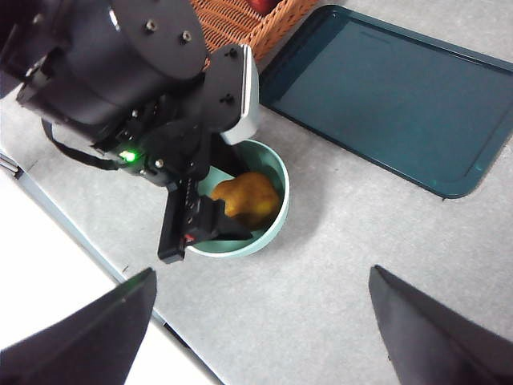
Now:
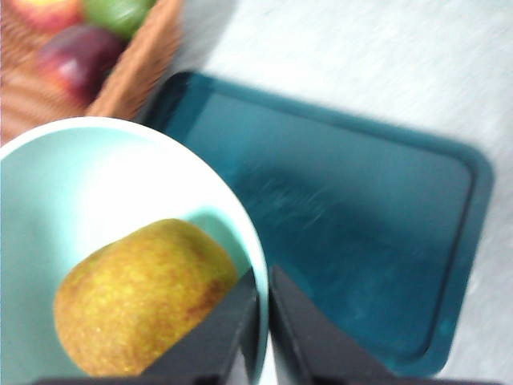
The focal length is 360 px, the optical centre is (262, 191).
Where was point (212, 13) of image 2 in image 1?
out of view
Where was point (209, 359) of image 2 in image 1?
on the gripper
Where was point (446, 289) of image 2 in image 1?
[485, 149]
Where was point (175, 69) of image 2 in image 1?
[325, 3]
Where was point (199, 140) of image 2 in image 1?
[332, 46]
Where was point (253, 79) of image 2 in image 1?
[379, 14]
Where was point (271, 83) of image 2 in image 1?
[391, 17]
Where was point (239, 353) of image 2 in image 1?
on the gripper
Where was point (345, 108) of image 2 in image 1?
[441, 38]
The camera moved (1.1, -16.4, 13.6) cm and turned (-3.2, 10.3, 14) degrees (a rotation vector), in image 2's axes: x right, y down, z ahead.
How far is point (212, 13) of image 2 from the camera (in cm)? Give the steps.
Same point in image 1: out of view, so can't triangulate
Depth by eye ≈ 33.5 cm
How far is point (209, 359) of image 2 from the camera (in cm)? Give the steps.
Same point in image 1: it moves with the camera, so can't triangulate
Depth by eye ≈ 7.1 cm
